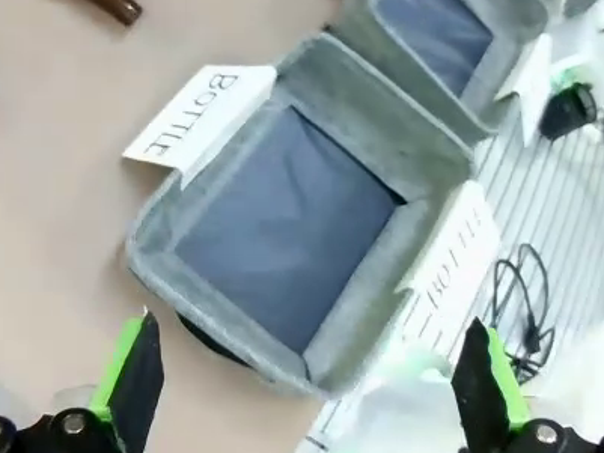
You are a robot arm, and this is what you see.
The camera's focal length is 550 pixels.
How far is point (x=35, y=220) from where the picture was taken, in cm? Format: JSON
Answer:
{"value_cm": 45.1}
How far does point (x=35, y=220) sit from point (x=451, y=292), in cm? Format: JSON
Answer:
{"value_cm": 39.0}
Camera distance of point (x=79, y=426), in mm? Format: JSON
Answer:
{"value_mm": 94}
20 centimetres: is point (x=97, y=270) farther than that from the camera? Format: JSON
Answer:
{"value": true}
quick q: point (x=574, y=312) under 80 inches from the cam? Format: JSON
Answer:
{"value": true}
